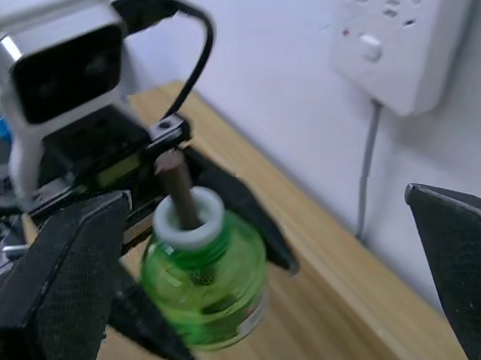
Input: The green bottle @ (x=203, y=273) width? Use millimetres.
Output: 41
Input: depth from camera for the green bottle @ (x=203, y=273)
Use millimetres.
Output: 129
Input: Distance from the green bottle @ (x=203, y=273) to the white cap @ (x=210, y=206)? Use millimetres.
Output: 22
